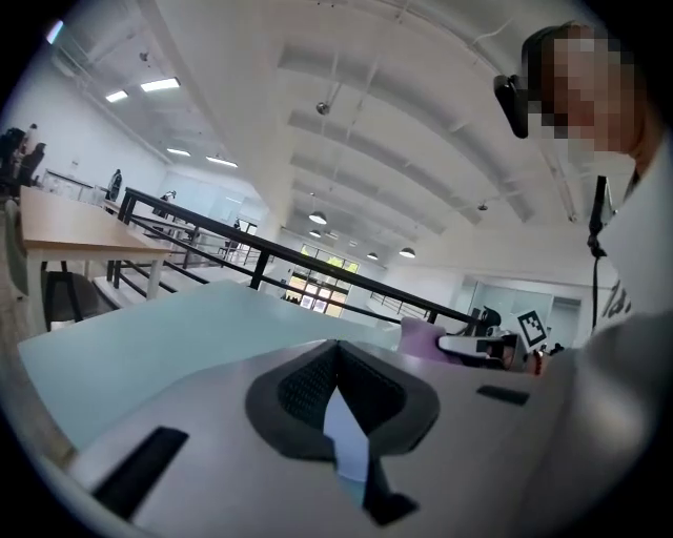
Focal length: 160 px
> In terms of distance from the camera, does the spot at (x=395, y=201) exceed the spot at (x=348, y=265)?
no
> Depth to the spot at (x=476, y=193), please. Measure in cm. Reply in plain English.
It's roughly 288 cm from the lens.
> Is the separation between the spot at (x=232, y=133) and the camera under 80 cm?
no
